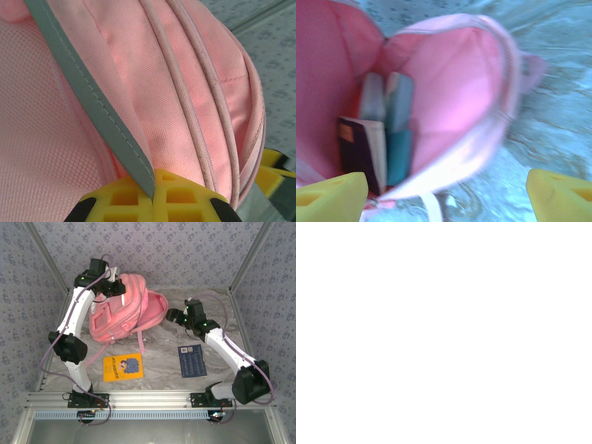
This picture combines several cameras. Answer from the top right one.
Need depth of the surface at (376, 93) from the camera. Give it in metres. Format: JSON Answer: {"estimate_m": 0.301}
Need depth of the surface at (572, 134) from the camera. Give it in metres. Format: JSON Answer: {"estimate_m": 0.235}
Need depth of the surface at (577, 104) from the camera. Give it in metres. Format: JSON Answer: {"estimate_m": 0.240}
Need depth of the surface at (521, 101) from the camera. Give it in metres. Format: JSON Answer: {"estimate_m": 0.286}
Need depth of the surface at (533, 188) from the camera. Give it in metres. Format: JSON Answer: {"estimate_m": 0.088}
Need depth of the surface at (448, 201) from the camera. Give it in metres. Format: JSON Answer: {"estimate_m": 0.316}
